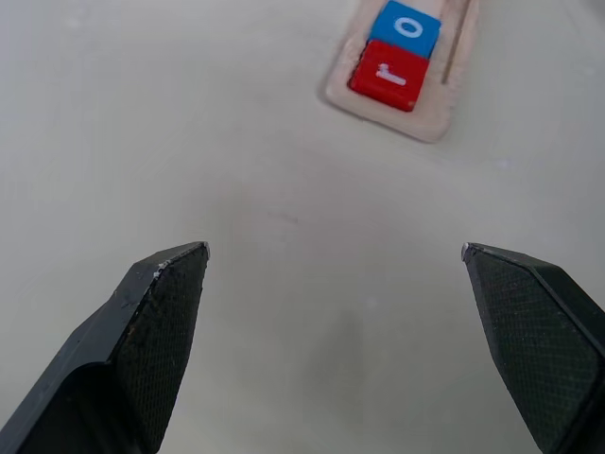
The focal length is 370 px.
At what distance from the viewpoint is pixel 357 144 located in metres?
0.168

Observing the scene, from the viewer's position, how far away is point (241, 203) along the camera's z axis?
0.485 feet

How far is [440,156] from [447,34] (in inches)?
2.92

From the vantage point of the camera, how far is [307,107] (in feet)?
0.564

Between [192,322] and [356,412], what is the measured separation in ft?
0.222

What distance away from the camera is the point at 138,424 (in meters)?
0.063

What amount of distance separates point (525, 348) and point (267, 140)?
12.3cm

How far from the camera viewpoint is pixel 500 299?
8.5 cm

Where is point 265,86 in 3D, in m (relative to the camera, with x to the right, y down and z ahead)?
(-0.017, -0.066, 0.172)

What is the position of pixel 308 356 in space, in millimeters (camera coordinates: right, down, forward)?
(2, 44, 128)

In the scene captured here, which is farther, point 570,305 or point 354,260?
point 354,260

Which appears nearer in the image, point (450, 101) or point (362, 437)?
point (362, 437)

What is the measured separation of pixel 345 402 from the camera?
12.4 cm

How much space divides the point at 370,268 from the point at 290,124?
7.3 centimetres

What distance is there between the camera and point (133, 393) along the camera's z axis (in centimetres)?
6.1

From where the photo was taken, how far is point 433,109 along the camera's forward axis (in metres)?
0.177

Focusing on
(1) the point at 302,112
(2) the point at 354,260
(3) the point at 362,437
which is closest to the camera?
(3) the point at 362,437

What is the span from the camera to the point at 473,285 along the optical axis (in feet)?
0.325

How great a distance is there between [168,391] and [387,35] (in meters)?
0.182

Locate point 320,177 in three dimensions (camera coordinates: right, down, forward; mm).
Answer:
(8, -22, 159)

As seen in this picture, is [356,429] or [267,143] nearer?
[356,429]

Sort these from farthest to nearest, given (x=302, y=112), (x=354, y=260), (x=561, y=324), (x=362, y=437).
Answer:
(x=302, y=112), (x=354, y=260), (x=362, y=437), (x=561, y=324)

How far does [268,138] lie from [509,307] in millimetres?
116
